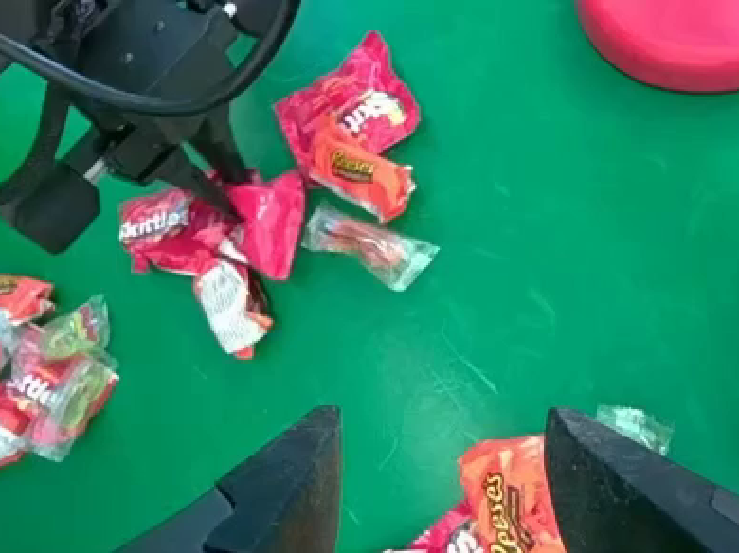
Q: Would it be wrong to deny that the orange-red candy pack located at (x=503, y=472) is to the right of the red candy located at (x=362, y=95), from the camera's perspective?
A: yes
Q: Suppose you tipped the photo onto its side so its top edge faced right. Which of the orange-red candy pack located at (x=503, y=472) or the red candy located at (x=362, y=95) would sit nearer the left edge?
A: the orange-red candy pack
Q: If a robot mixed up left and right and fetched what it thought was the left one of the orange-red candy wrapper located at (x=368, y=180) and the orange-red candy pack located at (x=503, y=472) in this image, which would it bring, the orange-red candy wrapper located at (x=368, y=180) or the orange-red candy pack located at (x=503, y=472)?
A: the orange-red candy pack
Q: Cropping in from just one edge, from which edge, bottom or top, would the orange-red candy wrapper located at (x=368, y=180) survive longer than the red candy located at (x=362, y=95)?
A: top
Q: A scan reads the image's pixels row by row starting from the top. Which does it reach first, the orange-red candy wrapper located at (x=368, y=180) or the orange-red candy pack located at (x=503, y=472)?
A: the orange-red candy wrapper
